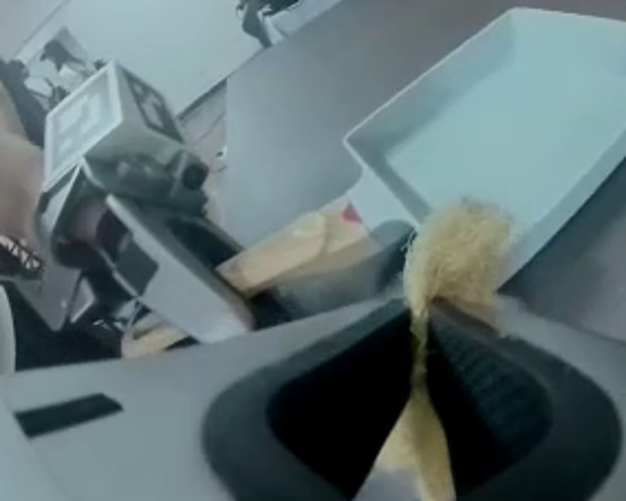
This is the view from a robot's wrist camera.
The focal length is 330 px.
Question: I need the depth offset of the pale blue square pan @ column 536, row 104 relative to the frayed yellow scrubber @ column 455, row 241, please. Tell me briefly.
Answer: My estimate is 65 millimeters.

Question: Along the viewing direction, how far away is pixel column 382, row 285? Tell me briefly.
Answer: About 210 millimeters from the camera.

Question: Estimate how far the frayed yellow scrubber @ column 455, row 241 lies from the pale blue square pan @ column 536, row 104 in the physical scene. Tell me briefly.
Answer: approx 155 millimeters

